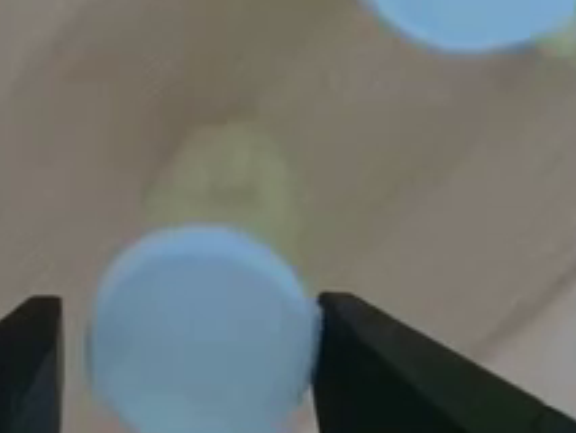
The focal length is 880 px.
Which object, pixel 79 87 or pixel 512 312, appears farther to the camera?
pixel 512 312

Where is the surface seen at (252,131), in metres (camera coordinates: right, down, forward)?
(-0.007, -0.015, 0.153)

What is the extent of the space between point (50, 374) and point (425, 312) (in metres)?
0.151

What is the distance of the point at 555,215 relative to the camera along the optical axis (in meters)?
0.222

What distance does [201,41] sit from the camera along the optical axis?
14.6cm

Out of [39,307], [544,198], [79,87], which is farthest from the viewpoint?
[544,198]

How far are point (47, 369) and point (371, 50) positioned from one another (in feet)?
0.287

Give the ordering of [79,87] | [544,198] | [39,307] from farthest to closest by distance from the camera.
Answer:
[544,198]
[79,87]
[39,307]

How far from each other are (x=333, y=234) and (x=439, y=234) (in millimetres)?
62

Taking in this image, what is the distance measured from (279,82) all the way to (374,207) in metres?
0.029

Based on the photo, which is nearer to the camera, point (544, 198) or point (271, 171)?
point (271, 171)

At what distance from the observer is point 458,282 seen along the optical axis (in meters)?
0.225

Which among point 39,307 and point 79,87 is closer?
point 39,307

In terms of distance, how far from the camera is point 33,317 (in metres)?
0.095

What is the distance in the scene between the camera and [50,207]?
152 mm

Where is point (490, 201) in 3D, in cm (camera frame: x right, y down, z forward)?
(4.6, -0.4, 21.8)

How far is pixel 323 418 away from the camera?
4.07 inches

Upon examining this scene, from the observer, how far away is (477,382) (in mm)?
86

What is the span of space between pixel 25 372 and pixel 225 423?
25mm

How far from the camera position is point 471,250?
0.222 meters

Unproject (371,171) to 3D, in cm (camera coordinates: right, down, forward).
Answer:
(1.4, -0.8, 16.0)

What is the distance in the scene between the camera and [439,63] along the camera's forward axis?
0.506ft
